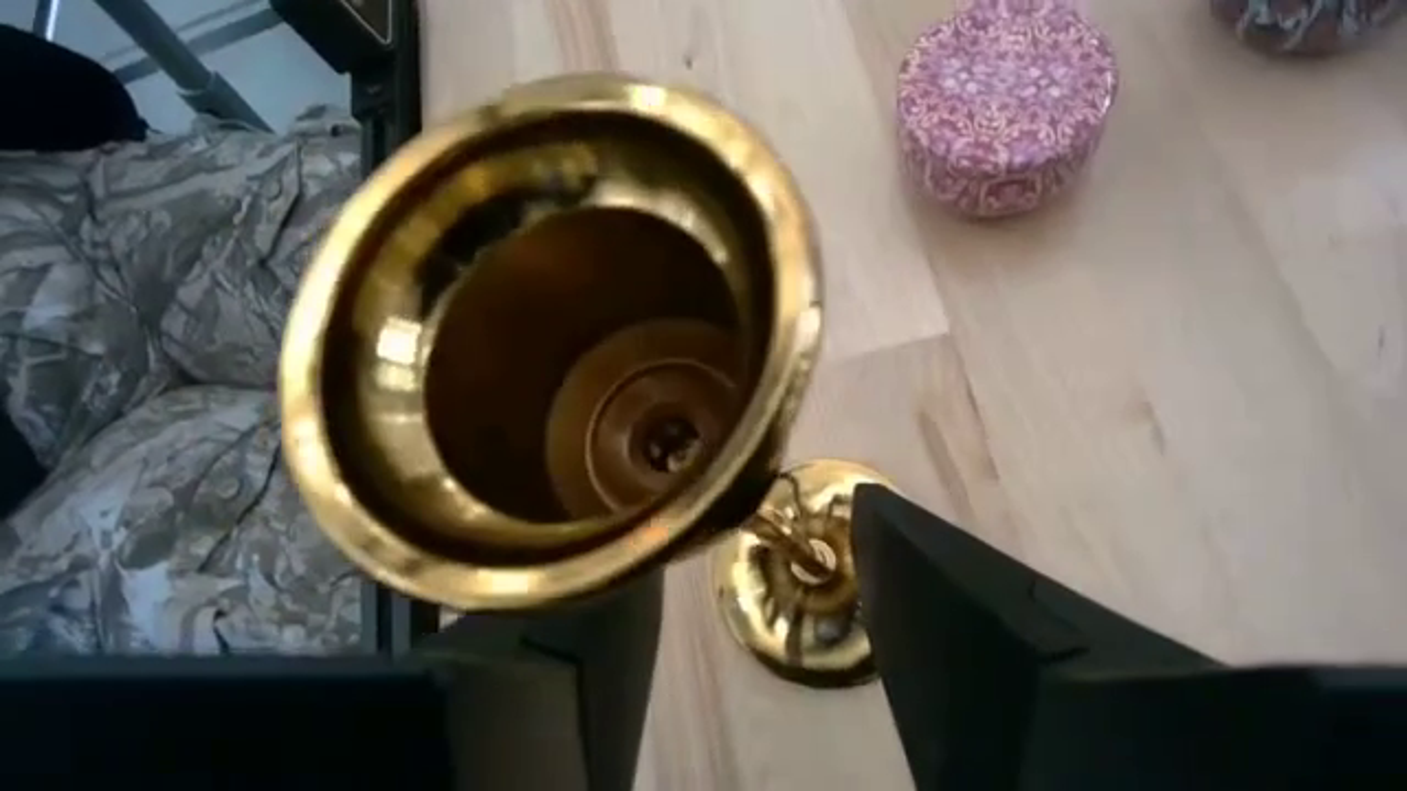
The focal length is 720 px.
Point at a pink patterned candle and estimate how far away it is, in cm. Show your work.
Location: (1007, 78)
Edge pixels: (898, 108), (1109, 108)
Span in the image = 1109 - 898 = 211 px
Actual span ~ 5.7 cm
Depth = focal length * actual span / span in the image = 720 * 5.7 / 211 = 19.5 cm
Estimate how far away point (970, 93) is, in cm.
20.7
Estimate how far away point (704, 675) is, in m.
0.22
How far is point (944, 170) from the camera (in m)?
0.21
